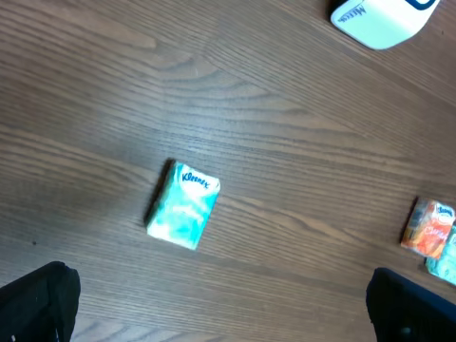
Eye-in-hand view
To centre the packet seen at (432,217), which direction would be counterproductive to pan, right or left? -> left
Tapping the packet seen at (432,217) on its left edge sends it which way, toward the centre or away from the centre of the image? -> away from the centre
